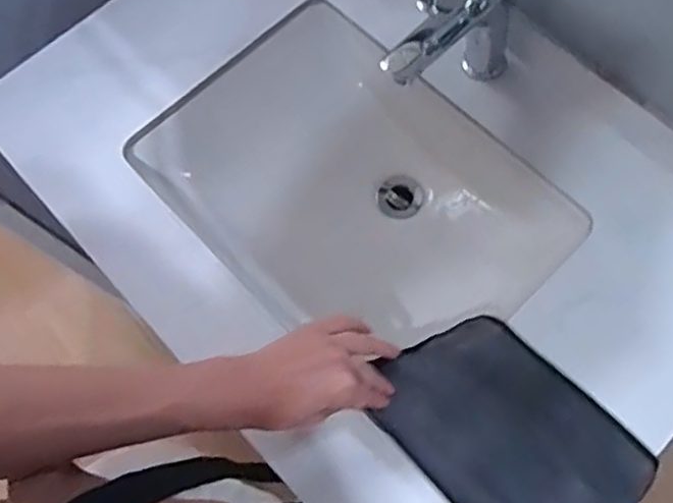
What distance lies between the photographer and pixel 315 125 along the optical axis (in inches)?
34.04

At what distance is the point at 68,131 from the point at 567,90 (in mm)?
542

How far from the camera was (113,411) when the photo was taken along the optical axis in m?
0.513

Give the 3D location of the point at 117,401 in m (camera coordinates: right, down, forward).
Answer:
(-0.151, 0.105, 0.518)

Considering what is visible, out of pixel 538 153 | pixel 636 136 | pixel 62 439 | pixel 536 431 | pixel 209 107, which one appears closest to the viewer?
pixel 62 439

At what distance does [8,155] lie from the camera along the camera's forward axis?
78.4cm

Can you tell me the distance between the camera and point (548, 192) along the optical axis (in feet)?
2.381

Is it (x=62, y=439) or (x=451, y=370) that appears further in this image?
(x=451, y=370)

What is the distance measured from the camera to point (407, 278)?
78.6cm

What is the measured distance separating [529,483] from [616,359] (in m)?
0.134

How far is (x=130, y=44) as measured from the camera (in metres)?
0.813

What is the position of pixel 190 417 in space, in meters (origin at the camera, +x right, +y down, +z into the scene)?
(-0.107, 0.124, 0.549)

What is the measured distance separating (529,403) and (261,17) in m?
0.526

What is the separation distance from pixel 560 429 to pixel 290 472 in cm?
24.5

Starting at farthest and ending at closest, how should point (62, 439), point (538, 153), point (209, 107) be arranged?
1. point (209, 107)
2. point (538, 153)
3. point (62, 439)

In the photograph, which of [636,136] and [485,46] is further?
[485,46]

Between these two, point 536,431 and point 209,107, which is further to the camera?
point 209,107

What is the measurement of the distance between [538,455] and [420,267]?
0.852 ft

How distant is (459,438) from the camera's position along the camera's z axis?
0.613 m

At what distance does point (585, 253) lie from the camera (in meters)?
0.660

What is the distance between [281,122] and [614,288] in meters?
0.445

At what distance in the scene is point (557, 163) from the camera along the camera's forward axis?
2.365ft

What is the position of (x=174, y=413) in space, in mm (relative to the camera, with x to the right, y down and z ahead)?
(-116, 119, 540)
